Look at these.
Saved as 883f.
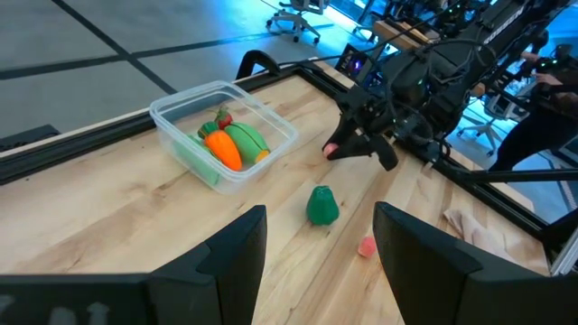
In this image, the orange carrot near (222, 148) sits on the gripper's left.
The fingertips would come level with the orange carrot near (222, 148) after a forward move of 31.6 centimetres.
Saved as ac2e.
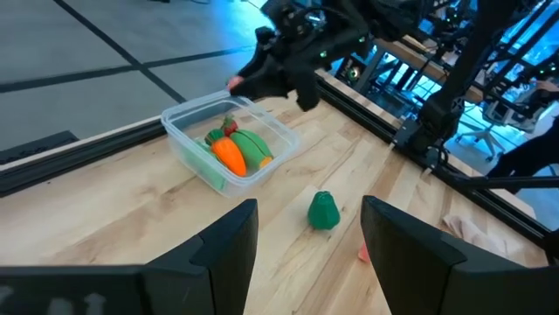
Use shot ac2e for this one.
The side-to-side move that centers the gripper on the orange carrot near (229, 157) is 9.3 centimetres to the left.
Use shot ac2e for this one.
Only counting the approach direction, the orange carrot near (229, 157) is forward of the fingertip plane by 31.6 centimetres.
